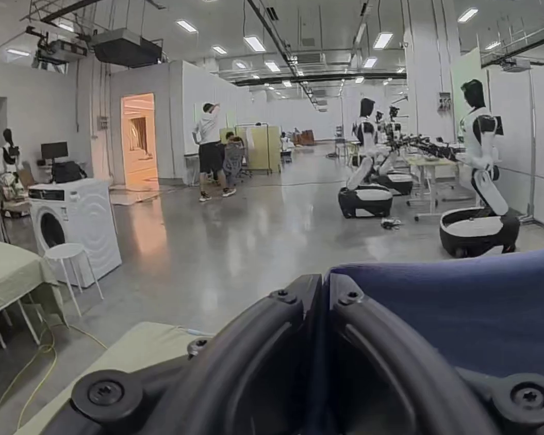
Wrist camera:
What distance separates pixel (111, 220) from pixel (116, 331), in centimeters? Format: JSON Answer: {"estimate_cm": 118.5}
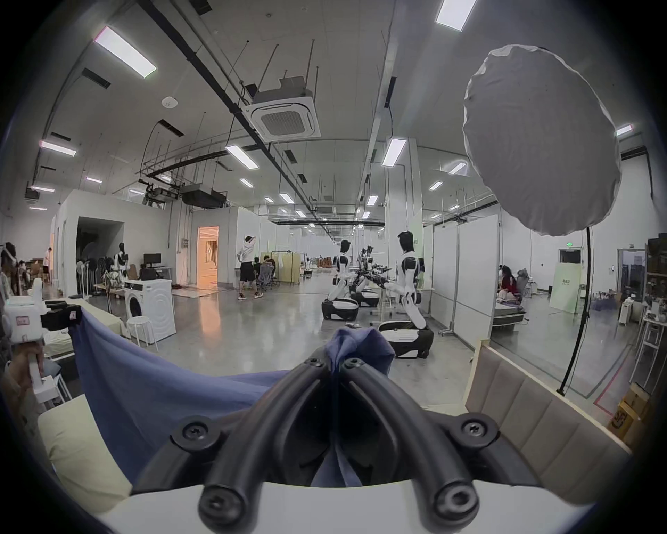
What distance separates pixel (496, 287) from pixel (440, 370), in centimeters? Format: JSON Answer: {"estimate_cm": 118.1}
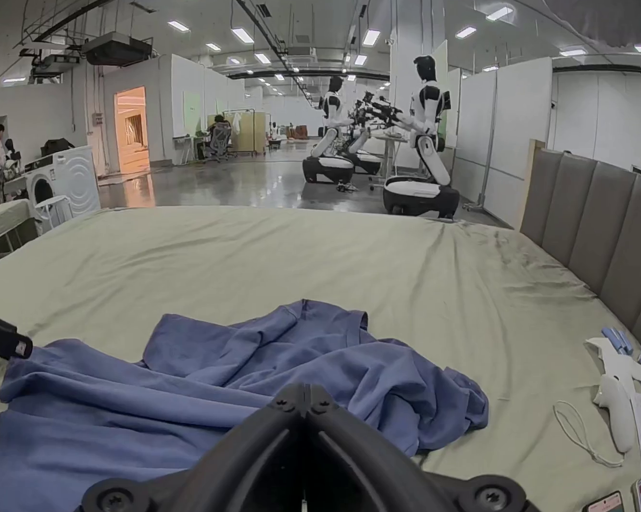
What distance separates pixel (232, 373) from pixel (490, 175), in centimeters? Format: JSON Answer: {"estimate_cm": 347.5}
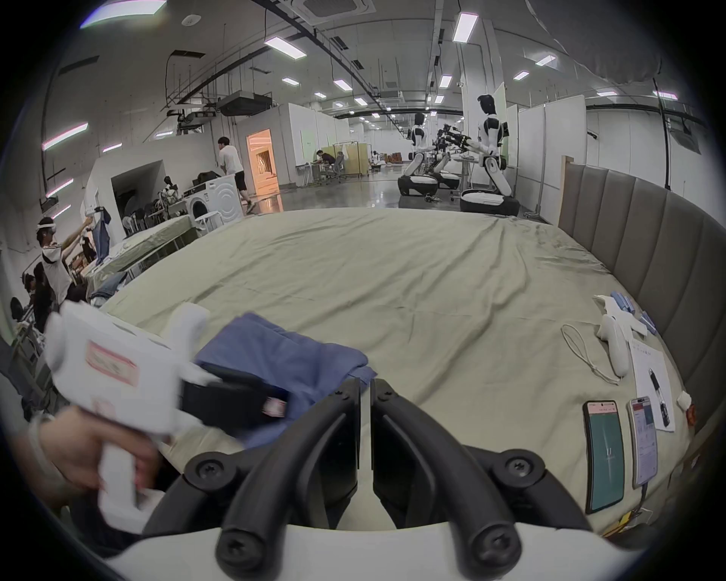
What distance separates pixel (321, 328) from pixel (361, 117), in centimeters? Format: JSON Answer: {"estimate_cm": 859.7}
